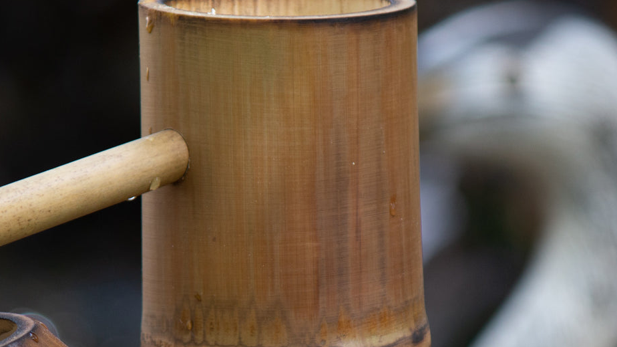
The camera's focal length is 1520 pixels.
**Question:** How much distance separates the camera from the bamboo peg @ (58, 195)? Use cm.
**Answer:** 41.7 centimeters

**Question:** Work out how far the charred bamboo rim @ (278, 3) is from the camera's viewpoint. Use cm.
**Answer:** 48.7 centimeters

**Question:** Is the surface at (322, 336) at less than 70 centimeters from the camera?
**Answer:** yes

**Question:** Let me know whether the surface at (259, 320) is farther from the camera than 20 centimeters.
**Answer:** yes

